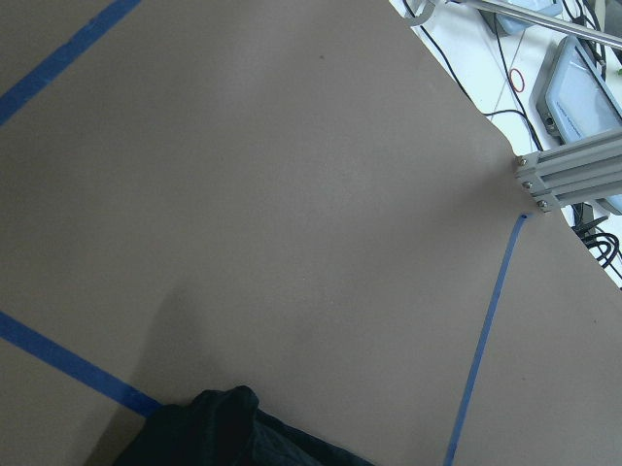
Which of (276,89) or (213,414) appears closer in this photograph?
(213,414)

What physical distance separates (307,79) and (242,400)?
0.241 metres

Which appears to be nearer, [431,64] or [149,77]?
[149,77]

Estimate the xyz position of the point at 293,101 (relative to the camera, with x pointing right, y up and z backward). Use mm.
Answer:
(-13, 103, -345)

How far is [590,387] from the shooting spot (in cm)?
52.0

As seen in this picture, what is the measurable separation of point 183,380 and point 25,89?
18.3 centimetres

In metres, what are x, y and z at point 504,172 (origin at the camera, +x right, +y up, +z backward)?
(0.208, 0.068, -0.487)

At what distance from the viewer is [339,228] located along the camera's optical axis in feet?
1.145

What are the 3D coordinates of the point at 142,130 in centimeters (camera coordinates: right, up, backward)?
(-10.3, 6.4, -27.5)

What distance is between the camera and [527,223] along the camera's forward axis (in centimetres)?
49.9

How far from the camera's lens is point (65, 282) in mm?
239

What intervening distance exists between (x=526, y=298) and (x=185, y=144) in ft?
1.245

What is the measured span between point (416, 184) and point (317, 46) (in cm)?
14.7

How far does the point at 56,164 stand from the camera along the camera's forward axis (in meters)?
0.246

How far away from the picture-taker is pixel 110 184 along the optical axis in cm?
25.9

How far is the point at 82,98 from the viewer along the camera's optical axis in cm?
25.8

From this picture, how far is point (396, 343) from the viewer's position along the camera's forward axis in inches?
14.19

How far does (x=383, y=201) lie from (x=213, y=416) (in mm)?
214

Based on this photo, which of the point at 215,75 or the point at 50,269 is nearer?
the point at 50,269

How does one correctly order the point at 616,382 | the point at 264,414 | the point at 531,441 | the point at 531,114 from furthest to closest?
1. the point at 531,114
2. the point at 616,382
3. the point at 531,441
4. the point at 264,414

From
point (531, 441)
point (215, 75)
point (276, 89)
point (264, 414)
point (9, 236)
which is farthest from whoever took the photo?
point (531, 441)

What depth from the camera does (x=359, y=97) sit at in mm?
385

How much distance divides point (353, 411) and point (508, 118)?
57.7 cm
